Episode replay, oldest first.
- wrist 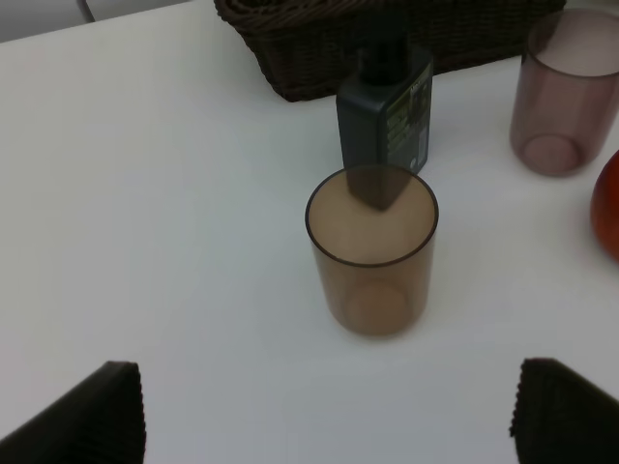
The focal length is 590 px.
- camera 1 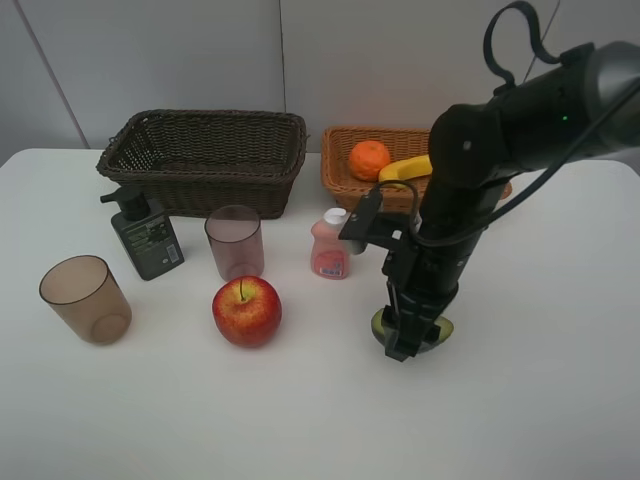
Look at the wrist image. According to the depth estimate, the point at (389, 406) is thirty-five centimetres from the camera.
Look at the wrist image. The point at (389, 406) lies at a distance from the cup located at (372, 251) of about ten centimetres.
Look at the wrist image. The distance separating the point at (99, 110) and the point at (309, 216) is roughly thirty-one centimetres.
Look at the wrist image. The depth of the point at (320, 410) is thirty-six centimetres.
